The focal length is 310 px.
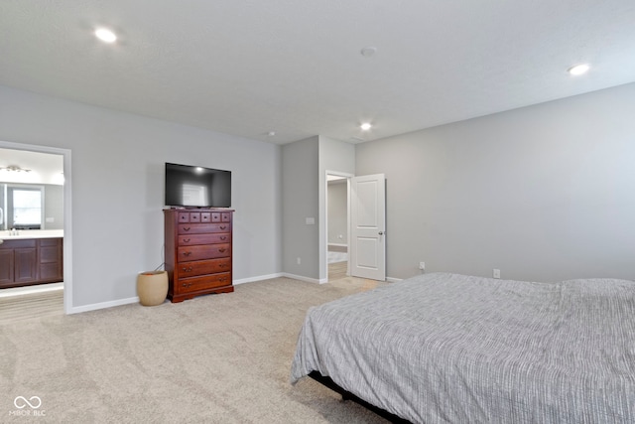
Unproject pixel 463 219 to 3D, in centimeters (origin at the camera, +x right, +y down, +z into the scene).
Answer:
(223, 12, 470)

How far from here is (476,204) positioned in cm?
458

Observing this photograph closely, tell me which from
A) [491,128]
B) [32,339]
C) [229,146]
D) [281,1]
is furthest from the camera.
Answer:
[229,146]

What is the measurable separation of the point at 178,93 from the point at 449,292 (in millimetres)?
3553

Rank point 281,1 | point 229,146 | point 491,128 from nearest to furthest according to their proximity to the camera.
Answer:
1. point 281,1
2. point 491,128
3. point 229,146

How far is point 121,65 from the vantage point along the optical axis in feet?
9.63

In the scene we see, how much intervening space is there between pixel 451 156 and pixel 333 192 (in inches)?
268

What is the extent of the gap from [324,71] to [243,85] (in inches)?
37.5

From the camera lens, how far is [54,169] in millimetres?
6145

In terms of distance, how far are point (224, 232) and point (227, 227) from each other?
9 centimetres

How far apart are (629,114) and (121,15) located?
509 cm

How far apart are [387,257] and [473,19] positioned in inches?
157

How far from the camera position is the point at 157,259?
454 cm

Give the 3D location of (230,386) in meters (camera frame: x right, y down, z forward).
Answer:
(-0.61, 1.22, 2.16)

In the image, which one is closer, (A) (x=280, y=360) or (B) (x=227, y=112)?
(A) (x=280, y=360)

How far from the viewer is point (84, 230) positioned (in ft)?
12.8

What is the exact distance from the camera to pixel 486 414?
1189mm

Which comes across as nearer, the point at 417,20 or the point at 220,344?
the point at 417,20

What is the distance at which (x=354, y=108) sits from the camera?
4.15 m

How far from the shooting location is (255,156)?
580 cm

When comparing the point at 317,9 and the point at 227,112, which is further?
the point at 227,112

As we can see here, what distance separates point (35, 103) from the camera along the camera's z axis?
361 centimetres

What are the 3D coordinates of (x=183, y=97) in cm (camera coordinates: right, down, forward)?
(-163, -138, 374)
